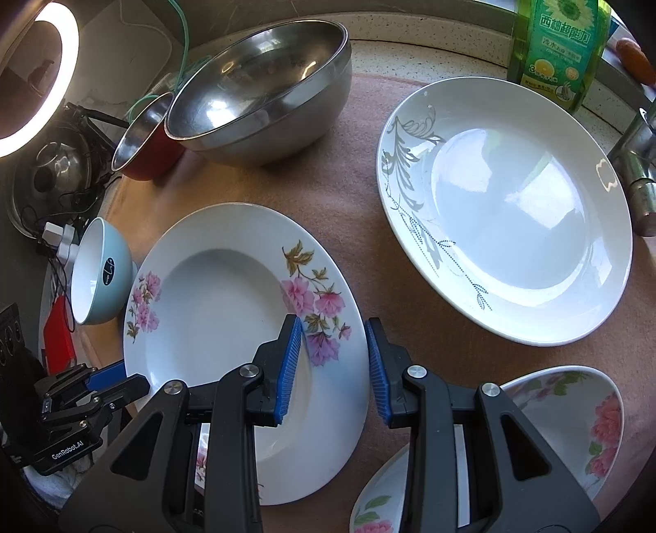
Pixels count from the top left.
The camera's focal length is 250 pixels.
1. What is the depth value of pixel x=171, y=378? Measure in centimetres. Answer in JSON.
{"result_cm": 15.1}
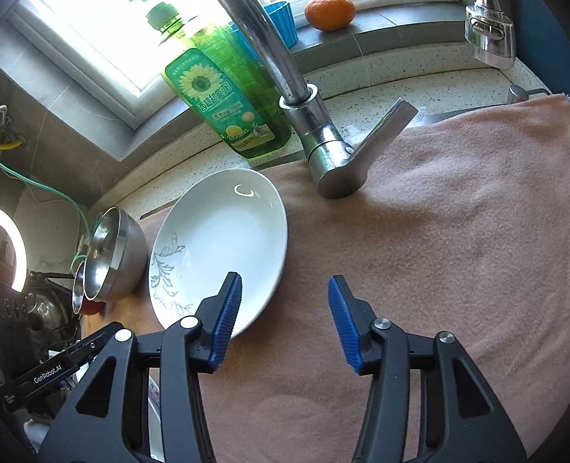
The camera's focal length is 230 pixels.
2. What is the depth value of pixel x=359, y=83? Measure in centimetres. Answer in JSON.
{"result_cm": 26.8}
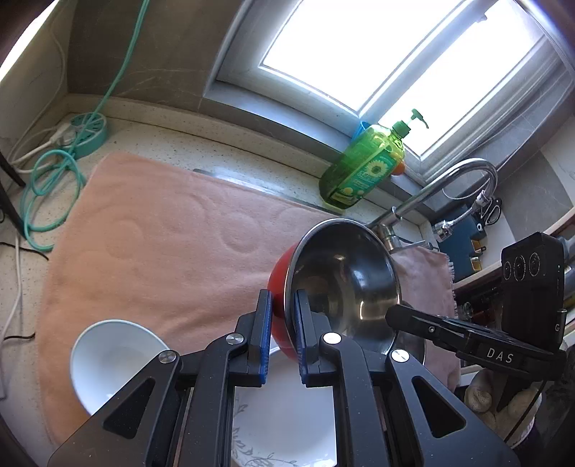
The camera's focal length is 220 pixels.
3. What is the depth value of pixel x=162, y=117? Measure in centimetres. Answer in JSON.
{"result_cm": 34.7}
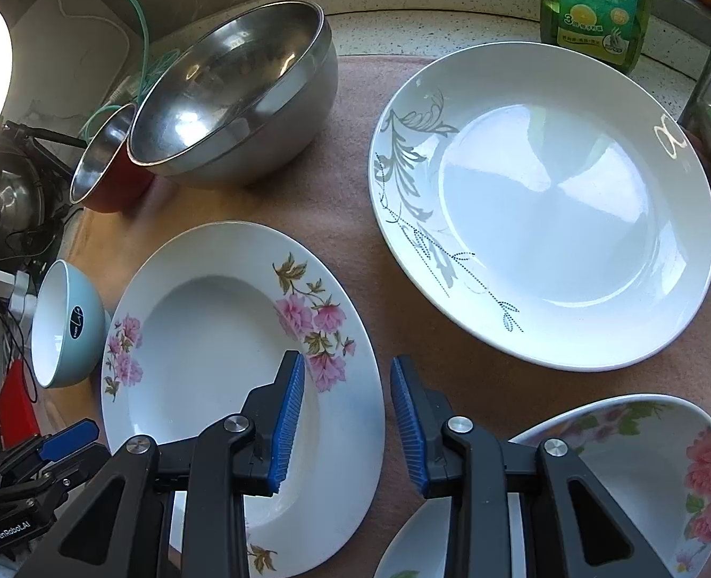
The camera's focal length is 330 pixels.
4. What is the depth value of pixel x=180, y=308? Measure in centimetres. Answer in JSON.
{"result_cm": 18.0}
